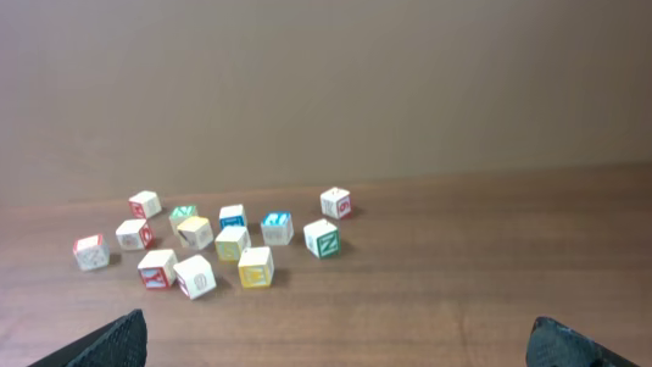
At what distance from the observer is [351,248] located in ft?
1.529

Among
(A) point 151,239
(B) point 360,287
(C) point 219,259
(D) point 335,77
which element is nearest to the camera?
(B) point 360,287

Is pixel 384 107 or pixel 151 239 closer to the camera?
pixel 151 239

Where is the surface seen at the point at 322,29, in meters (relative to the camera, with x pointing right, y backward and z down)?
(-0.004, -0.550, -0.212)

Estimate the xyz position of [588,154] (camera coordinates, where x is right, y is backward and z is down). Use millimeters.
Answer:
(399, -587, -44)

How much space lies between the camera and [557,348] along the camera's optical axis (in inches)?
3.16

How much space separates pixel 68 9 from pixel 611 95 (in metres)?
0.781

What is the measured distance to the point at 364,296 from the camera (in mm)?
386

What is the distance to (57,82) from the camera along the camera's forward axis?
2.033 ft

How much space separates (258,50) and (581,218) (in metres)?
0.479

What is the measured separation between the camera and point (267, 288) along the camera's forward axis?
41.7cm

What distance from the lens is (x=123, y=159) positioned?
66.6 centimetres

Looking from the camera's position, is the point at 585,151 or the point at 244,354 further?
the point at 585,151

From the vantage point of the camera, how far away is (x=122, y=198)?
692 millimetres

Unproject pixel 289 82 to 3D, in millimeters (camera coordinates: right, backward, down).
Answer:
(-53, -586, -148)

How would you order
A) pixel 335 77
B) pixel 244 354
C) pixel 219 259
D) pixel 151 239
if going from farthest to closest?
pixel 335 77 → pixel 151 239 → pixel 219 259 → pixel 244 354

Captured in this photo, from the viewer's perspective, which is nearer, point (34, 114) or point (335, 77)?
point (335, 77)

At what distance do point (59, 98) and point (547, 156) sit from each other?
2.512ft

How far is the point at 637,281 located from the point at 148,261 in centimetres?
49.4

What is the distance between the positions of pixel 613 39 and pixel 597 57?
2.7 cm

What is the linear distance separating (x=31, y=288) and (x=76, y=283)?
2.12 inches

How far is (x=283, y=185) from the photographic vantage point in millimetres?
658

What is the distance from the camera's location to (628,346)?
0.294 m
